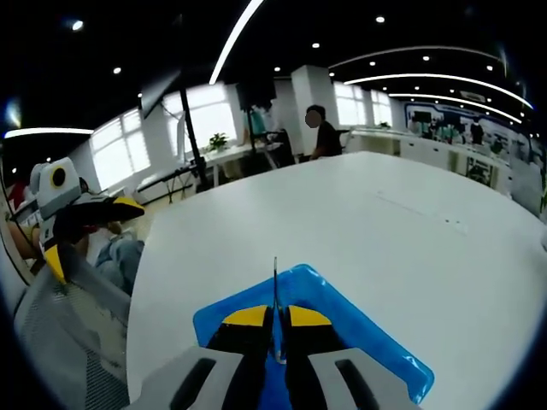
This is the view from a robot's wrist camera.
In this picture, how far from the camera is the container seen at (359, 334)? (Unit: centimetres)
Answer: 11.1 cm.
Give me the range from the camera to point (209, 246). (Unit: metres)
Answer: 0.327 m.
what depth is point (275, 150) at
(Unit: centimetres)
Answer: 236.6 cm.
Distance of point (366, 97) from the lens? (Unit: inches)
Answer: 169.1 in.
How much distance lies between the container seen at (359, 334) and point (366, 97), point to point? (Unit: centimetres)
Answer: 643.7 cm.
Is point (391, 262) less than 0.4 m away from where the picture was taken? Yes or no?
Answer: Yes.
